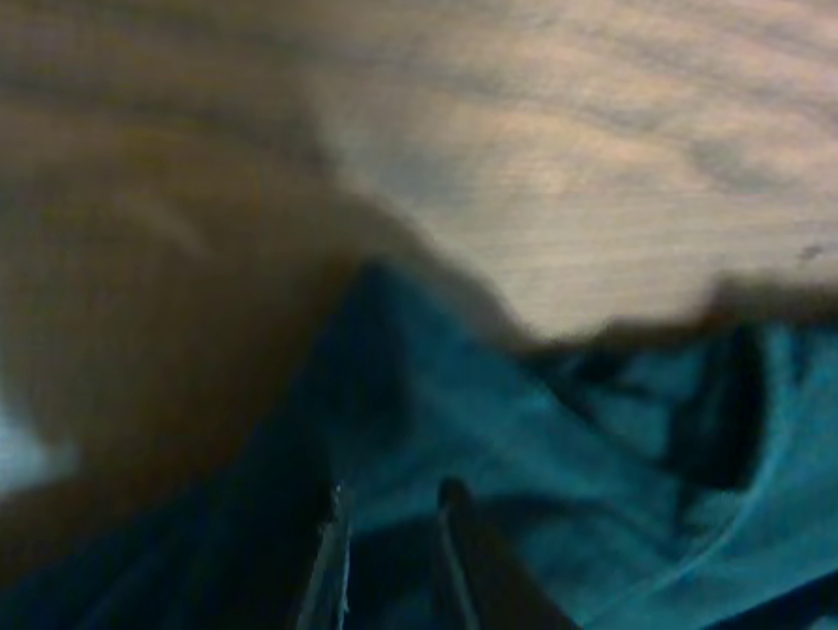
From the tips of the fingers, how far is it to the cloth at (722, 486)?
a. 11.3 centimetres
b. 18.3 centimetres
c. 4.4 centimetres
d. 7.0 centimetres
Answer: a
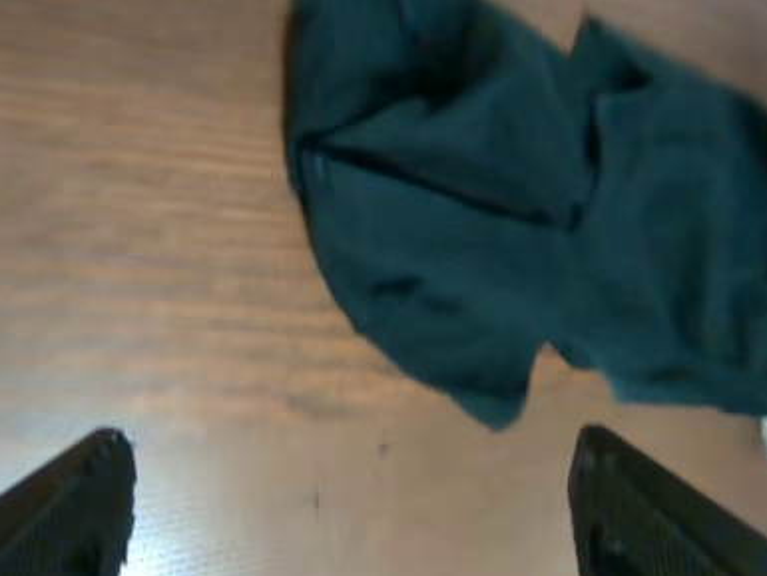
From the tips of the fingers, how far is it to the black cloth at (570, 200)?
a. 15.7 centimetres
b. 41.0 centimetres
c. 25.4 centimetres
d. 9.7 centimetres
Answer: c
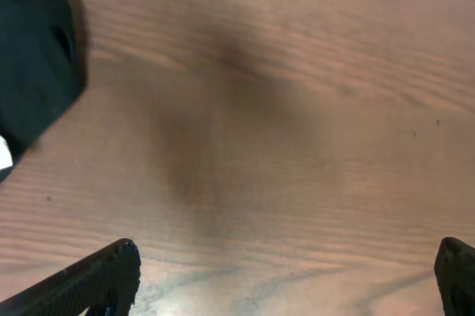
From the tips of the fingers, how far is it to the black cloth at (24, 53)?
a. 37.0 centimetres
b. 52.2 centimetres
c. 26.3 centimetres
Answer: c
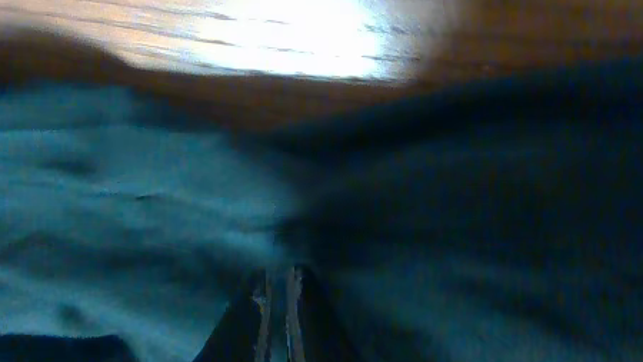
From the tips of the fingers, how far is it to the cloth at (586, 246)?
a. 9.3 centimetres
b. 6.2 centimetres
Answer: b
